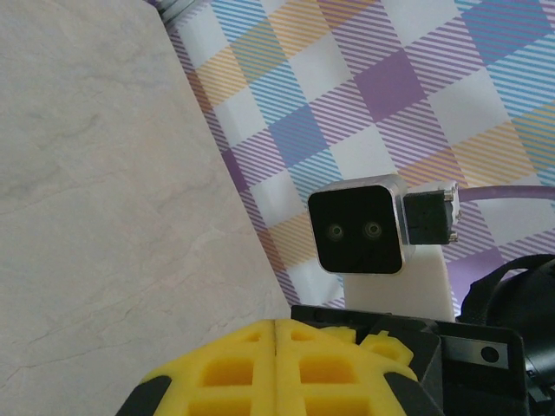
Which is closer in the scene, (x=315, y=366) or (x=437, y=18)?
(x=315, y=366)

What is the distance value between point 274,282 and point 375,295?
1.402ft

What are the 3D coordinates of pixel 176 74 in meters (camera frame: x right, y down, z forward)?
(-0.164, -0.229, 0.579)

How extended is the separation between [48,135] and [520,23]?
2.050 feet

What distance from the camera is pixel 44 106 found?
1.074 feet

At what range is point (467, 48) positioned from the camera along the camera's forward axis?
51.3 cm

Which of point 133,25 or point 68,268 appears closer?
point 68,268

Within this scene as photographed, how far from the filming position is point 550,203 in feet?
1.663

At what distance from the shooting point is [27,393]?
227mm

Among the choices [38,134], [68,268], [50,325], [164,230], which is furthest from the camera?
[164,230]

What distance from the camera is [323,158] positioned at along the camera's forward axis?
61.5 cm

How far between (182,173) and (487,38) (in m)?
0.492

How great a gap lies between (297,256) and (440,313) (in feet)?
1.672

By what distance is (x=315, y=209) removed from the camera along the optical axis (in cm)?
16.5

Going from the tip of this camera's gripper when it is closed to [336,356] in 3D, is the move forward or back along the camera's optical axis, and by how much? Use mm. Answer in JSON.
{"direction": "back", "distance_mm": 23}

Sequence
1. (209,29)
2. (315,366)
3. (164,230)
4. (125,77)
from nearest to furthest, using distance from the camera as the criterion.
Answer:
(315,366)
(164,230)
(125,77)
(209,29)

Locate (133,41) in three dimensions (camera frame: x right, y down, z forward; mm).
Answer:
(-208, -251, 504)

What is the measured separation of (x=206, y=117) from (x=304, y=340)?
660mm

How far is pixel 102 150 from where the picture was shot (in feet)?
1.213

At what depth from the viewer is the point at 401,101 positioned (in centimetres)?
55.7

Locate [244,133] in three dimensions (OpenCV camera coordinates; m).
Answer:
(-0.053, -0.148, 0.663)

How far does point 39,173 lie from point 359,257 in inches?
11.25

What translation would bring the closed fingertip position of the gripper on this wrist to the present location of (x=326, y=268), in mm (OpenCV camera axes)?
(26, -6, 76)

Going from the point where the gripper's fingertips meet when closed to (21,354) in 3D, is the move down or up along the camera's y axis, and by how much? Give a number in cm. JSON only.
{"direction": "down", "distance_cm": 6.5}

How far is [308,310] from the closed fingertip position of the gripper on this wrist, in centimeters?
7.9

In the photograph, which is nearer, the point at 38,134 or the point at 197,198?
the point at 38,134

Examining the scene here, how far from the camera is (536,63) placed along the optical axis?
0.487 m
